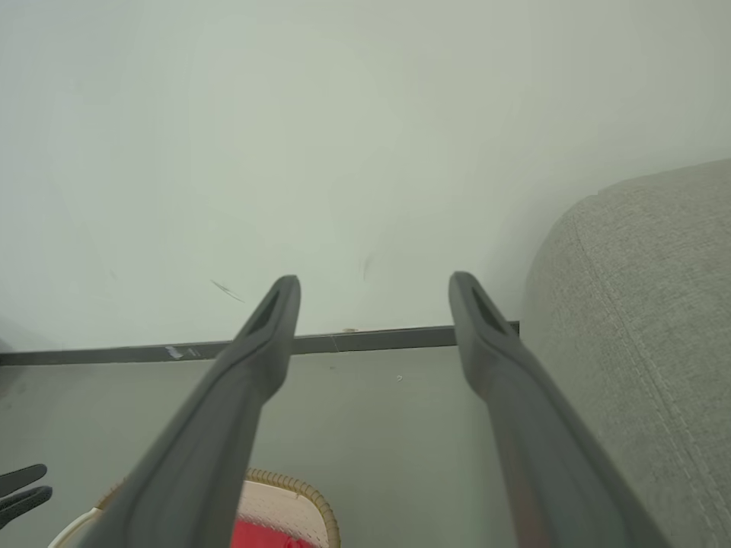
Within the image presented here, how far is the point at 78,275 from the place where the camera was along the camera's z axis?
66.7 cm

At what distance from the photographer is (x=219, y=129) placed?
44.8 cm

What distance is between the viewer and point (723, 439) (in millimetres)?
151

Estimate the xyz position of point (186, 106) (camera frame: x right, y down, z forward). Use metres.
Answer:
(-0.210, -0.198, 0.434)

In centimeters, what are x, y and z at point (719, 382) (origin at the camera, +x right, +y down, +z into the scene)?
(15.5, 4.8, 16.4)

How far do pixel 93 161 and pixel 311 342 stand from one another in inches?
17.35

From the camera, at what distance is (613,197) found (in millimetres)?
293

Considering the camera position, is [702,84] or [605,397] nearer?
[605,397]

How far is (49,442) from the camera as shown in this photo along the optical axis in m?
0.698

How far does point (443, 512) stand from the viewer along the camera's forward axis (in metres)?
0.461

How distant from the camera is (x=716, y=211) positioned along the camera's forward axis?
0.753 ft

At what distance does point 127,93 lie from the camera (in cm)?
43.3

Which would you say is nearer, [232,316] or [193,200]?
[193,200]

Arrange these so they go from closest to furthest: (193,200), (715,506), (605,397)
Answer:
(715,506)
(605,397)
(193,200)

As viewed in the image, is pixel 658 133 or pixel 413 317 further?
pixel 413 317

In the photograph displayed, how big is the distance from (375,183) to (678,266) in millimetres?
322

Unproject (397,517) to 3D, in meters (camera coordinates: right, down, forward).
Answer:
(0.041, 0.303, 0.467)

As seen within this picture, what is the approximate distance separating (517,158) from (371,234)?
0.663 ft

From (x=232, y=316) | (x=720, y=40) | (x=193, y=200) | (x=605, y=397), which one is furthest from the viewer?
(x=232, y=316)

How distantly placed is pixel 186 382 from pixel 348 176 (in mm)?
549

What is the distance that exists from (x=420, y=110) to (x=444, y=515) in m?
0.473

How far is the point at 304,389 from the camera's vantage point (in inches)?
25.84

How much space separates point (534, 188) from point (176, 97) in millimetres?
432
